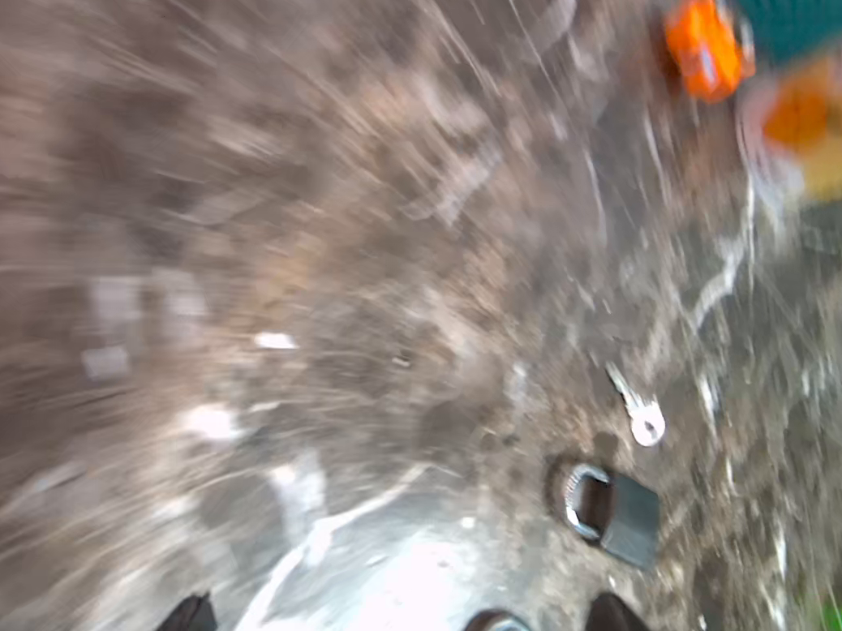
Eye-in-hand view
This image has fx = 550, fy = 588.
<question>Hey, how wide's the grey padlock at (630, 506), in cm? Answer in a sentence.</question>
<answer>The true width of the grey padlock at (630, 506) is 2.9 cm.</answer>
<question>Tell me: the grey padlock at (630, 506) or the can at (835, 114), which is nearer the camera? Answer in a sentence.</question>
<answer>When the grey padlock at (630, 506) and the can at (835, 114) are compared by distance to the camera, the closer is the grey padlock.</answer>
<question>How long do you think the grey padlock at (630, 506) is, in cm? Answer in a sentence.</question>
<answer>The true length of the grey padlock at (630, 506), not its pixel size, is 4.4 cm.</answer>
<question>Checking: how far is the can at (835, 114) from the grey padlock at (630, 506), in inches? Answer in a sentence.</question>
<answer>As the crow flies, the can at (835, 114) to the grey padlock at (630, 506) is 8.9 in.</answer>
